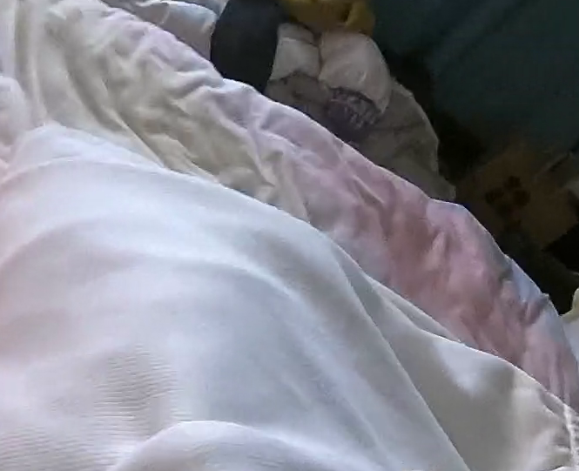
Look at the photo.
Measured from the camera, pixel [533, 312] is 80.3 cm away.
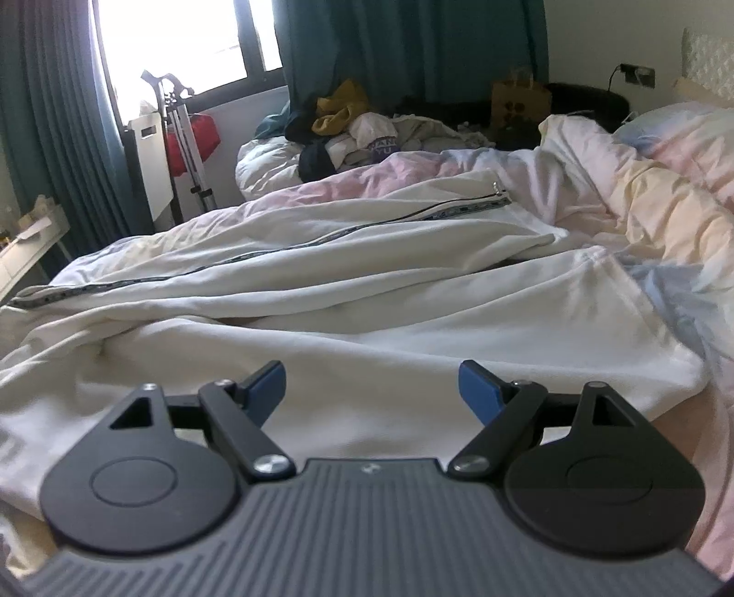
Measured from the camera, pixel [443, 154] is 66.5 cm away.
